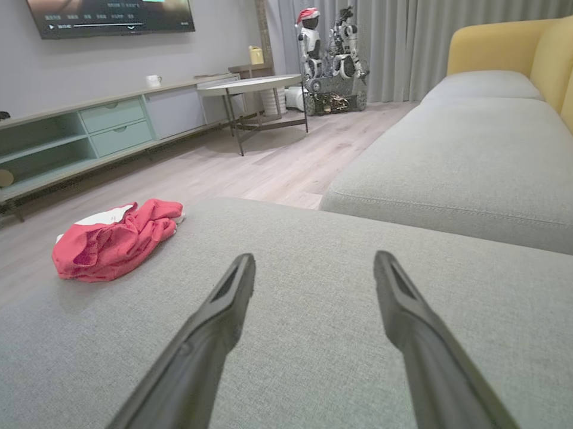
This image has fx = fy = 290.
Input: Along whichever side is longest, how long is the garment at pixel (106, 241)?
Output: close to 20.2 centimeters
